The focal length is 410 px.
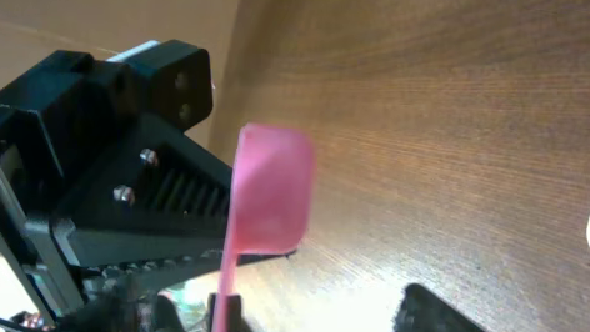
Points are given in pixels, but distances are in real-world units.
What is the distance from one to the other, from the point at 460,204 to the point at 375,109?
124mm

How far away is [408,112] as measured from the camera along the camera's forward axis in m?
0.31

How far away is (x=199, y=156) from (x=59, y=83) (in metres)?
0.06

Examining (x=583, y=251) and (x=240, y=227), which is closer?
(x=240, y=227)

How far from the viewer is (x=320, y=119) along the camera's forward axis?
434mm

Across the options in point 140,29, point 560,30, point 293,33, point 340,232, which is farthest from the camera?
point 140,29

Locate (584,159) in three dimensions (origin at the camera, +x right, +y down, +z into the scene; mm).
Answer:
(137, -3, 198)

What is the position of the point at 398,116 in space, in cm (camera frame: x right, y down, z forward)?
(8.1, -3.9, 32.3)

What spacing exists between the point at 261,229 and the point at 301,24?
44.2 cm

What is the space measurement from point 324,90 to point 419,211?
19.7 centimetres

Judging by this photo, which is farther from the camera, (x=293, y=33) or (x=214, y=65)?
(x=214, y=65)

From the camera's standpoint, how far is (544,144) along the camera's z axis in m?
0.22

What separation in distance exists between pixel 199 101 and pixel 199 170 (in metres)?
0.08

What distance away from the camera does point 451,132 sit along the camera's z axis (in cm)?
27.3

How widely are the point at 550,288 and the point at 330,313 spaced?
19.5cm

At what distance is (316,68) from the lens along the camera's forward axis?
1.519 ft

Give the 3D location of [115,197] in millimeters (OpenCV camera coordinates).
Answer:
(-60, 11, 134)

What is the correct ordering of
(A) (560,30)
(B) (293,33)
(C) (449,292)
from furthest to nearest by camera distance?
1. (B) (293,33)
2. (C) (449,292)
3. (A) (560,30)

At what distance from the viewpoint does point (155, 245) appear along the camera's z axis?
0.434 feet

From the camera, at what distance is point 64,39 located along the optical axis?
27.88 inches

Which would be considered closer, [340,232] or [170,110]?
[170,110]

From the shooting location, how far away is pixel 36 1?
68.2cm

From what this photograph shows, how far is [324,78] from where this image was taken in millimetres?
443
